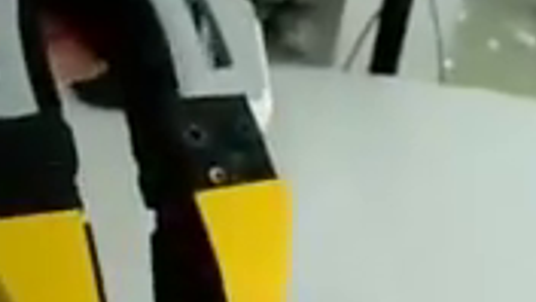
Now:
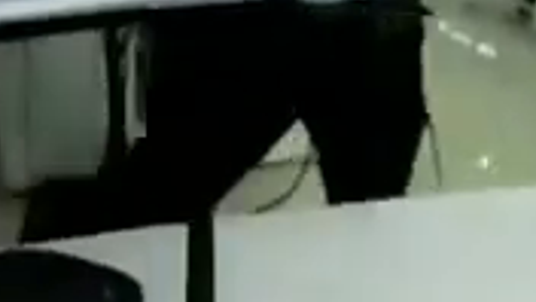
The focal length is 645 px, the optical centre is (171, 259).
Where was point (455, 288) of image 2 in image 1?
[426, 128]
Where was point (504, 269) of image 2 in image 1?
[467, 128]
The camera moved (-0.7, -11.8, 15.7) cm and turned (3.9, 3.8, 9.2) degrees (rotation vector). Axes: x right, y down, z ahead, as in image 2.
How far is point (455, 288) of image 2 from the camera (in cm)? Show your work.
Match in image 1: (426, 128)
Lens distortion: too large to triangulate
Depth by eye: about 34.6 cm
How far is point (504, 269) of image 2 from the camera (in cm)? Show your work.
Match in image 1: (467, 128)
Lens distortion: too large to triangulate
Depth by eye: about 35.9 cm
